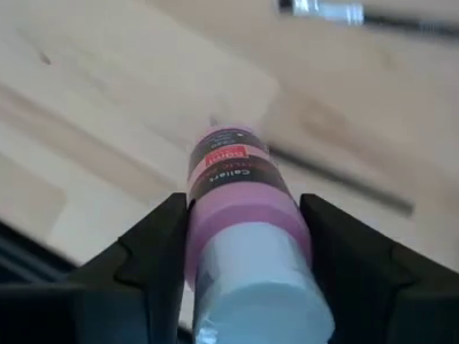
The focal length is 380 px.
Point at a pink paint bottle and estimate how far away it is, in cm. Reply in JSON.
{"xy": [261, 312], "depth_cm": 6.7}
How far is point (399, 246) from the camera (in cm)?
7.3
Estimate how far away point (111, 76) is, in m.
0.245
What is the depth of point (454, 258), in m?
0.245
